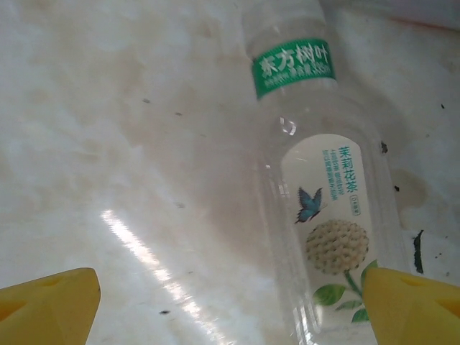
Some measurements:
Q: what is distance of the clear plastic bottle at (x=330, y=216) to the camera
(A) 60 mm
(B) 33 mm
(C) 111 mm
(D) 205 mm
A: (C)
